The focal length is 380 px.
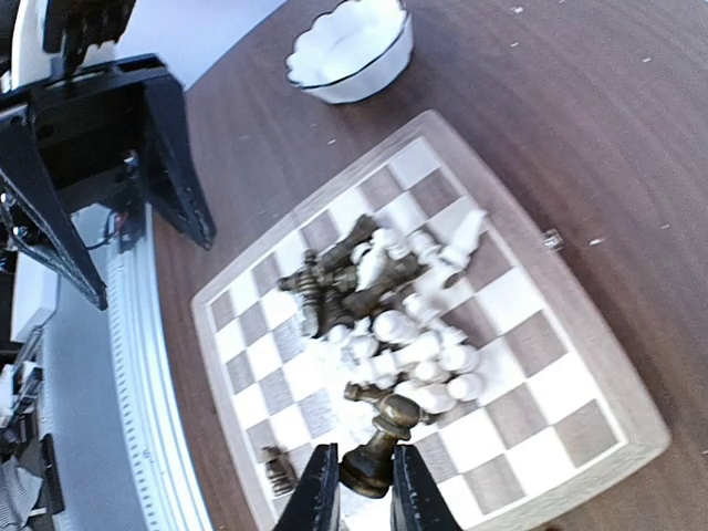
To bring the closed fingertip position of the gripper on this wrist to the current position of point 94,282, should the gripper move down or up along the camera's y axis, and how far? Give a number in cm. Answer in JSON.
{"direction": "up", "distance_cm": 4.8}

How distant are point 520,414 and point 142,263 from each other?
19.28 inches

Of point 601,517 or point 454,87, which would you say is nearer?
point 601,517

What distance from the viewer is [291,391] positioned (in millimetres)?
263

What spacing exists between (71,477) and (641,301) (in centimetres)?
80.8

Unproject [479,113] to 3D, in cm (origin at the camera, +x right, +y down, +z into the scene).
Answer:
(9.9, -12.4, 28.4)

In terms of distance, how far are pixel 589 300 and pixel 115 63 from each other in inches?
10.98

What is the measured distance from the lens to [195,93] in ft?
1.809

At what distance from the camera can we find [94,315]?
1.653 ft

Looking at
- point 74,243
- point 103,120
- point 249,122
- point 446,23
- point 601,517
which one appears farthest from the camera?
point 249,122

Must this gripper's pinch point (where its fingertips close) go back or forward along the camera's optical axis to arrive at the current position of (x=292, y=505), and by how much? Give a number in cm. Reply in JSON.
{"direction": "back", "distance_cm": 2.8}

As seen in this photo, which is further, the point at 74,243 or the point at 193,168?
the point at 193,168

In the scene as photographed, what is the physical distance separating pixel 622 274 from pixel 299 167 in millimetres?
299

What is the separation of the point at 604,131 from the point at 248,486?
39.2cm

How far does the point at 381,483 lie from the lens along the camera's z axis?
83 millimetres

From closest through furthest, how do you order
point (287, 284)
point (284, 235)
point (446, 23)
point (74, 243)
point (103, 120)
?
point (74, 243), point (103, 120), point (287, 284), point (284, 235), point (446, 23)

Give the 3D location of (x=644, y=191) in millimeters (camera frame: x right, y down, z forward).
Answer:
(197, -49, 205)

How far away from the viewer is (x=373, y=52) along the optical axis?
1.159ft

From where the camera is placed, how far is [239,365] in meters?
0.294

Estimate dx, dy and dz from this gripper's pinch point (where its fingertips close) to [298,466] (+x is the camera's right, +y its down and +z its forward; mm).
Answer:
(-46, 93, 150)

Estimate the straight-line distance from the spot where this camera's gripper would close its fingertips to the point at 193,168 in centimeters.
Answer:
12.6

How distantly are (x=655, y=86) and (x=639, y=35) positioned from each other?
0.064 m

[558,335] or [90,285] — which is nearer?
[90,285]

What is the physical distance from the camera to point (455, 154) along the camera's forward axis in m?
0.257

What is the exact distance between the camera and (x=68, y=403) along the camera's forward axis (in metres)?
0.498

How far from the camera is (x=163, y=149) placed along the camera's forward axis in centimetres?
13.7

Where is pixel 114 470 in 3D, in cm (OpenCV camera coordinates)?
(-33.5, 28.4, 38.2)
